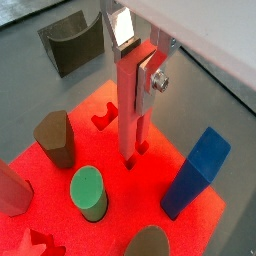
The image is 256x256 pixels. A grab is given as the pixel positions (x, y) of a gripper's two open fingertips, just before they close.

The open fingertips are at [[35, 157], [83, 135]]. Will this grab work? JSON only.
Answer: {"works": true}

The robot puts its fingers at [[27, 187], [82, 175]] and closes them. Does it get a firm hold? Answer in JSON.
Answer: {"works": false, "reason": "slips"}

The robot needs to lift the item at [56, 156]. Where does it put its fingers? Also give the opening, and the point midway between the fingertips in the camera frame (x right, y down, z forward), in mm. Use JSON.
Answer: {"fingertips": [[38, 163], [81, 126]], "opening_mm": 64, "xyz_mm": [-85, 15, 207]}

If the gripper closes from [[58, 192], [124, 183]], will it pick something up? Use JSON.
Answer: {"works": true}

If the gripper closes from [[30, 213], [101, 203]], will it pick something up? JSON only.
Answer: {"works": false, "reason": "finger_hits_object"}

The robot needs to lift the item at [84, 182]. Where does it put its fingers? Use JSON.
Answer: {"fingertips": [[70, 217], [111, 179]]}

